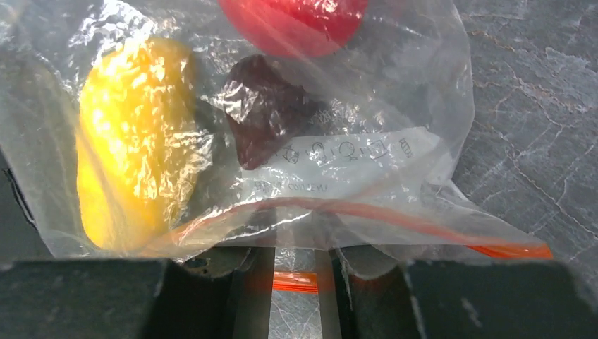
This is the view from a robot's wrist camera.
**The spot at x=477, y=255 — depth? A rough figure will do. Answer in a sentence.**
It's 15 cm away.

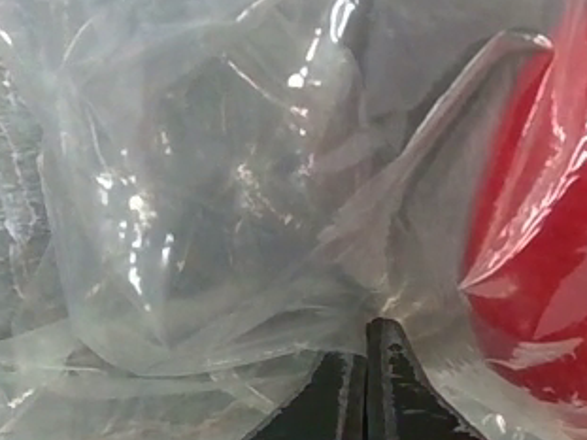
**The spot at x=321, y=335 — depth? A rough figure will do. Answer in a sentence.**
It's 14 cm away.

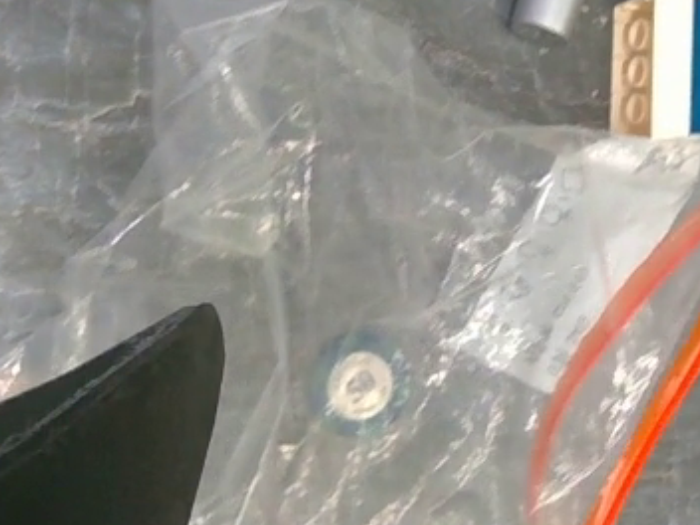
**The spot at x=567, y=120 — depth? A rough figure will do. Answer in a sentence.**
It's 36 cm away.

